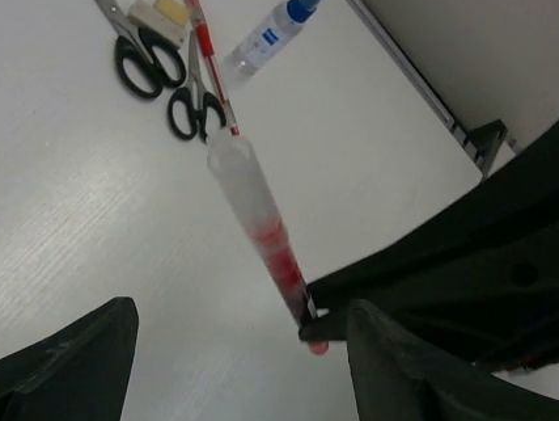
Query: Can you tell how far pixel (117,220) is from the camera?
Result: Roughly 41.6 cm
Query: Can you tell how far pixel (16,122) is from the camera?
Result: Roughly 39.0 cm
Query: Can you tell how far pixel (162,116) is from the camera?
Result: Roughly 46.6 cm
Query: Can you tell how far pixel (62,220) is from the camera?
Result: Roughly 39.0 cm
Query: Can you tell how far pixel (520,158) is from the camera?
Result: Roughly 18.3 cm
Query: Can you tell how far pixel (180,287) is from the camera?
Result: Roughly 43.3 cm
